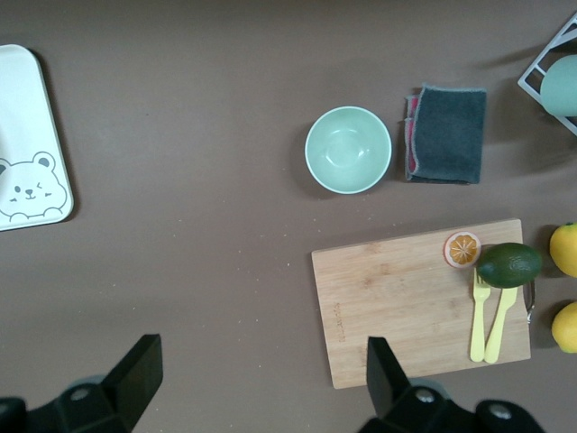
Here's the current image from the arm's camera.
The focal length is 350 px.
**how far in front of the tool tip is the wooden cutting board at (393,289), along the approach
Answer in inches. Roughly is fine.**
15

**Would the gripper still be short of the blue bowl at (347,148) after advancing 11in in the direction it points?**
yes

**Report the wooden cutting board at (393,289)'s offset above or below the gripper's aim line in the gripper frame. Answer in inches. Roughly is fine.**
down: 4

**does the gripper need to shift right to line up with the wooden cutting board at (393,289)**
yes

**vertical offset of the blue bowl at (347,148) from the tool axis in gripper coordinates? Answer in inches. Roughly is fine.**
up: 5

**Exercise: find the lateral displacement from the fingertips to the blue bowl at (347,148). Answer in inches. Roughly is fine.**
right: 4

